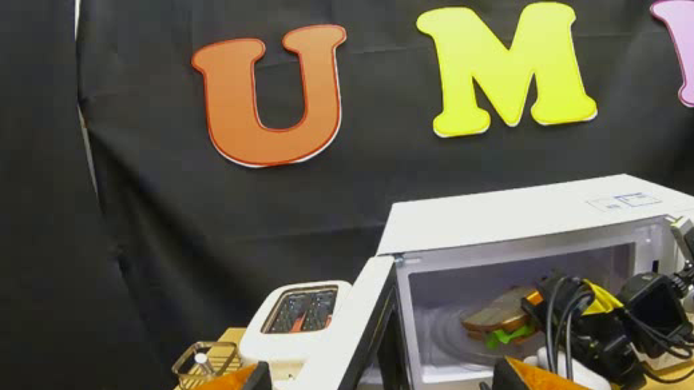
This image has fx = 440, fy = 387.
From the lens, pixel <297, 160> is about 0.788 m away.
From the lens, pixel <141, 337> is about 0.809 m away.
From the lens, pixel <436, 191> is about 0.787 m away.
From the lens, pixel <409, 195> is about 0.788 m away.
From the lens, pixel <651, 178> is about 0.727 m away.
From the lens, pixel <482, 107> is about 0.767 m away.
